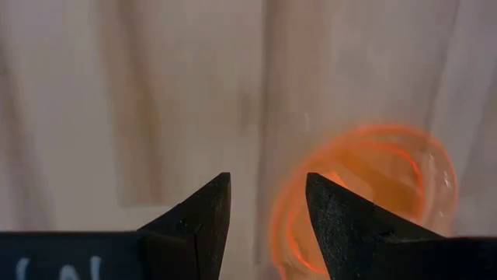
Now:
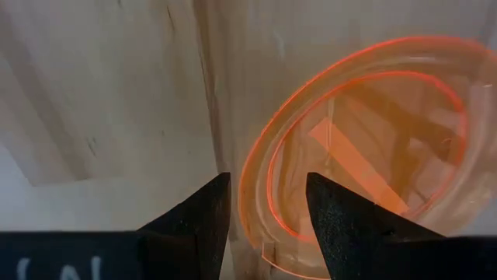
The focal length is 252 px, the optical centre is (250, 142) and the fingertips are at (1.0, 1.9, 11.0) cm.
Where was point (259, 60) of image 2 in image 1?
[294, 129]
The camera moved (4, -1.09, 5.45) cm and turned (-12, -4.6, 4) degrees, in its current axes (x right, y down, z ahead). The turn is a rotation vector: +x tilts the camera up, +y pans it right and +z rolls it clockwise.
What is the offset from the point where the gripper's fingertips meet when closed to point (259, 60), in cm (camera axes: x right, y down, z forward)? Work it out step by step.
Same point in image 1: (294, 129)
Lens distortion: small
Corrected for the turn = (294, 129) rotated by (12, 4.6, -4) degrees = (314, 70)
Shift in x = 314 - 259 = 55 px
Pixels from centre = 314 - 250 = 64 px
Depth = (focal length × move right - pixels from centre × move ahead) / shift = (252 × 4 - 64 × 5.45) / 55 = (1008 - 348.8) / 55 = 659.2 / 55 = 12.0 cm
Right of the camera = (x - centre x) × depth / focal length = (259 - 250) × 12.0 / 252 = 0.4 cm
Down from the camera = (y - centre y) × depth / focal length = (60 - 142) × 12.0 / 252 = -3.9 cm
Offset = (right, down, depth) - fingertips = (0.4, -3.9, 12.0) - (1.0, 1.9, 11.0) = (-0.6, -5.8, 1.0) cm
Between the fingers? no
